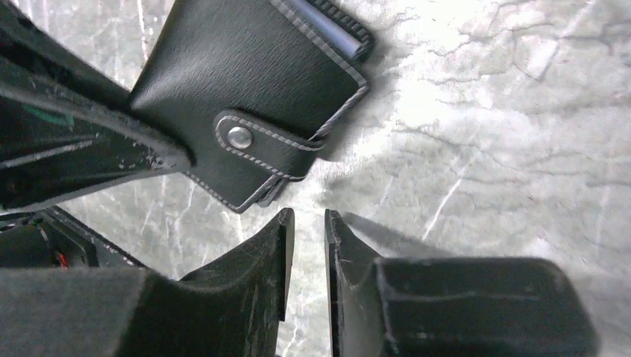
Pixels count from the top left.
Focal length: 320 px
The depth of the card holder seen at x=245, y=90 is 4.9 inches.
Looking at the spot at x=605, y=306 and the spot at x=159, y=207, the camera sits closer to the spot at x=605, y=306.
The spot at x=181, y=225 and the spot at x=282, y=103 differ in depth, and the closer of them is the spot at x=282, y=103.
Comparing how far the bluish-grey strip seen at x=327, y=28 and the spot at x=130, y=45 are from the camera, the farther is the spot at x=130, y=45.
